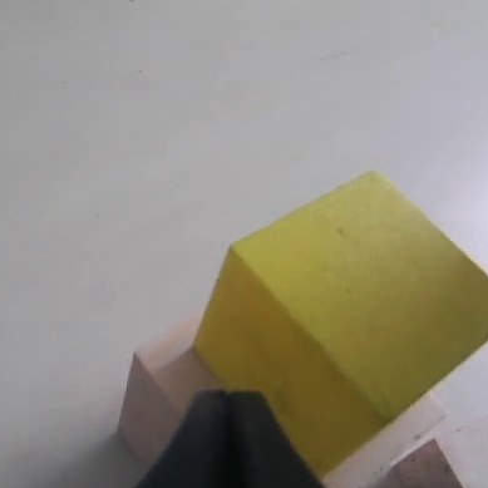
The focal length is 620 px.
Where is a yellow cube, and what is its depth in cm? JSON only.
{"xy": [345, 307], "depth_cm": 15.0}
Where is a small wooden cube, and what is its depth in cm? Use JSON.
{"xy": [471, 477], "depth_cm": 25.2}
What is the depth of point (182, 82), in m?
0.403
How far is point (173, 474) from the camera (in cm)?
8.5
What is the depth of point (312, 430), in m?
0.160
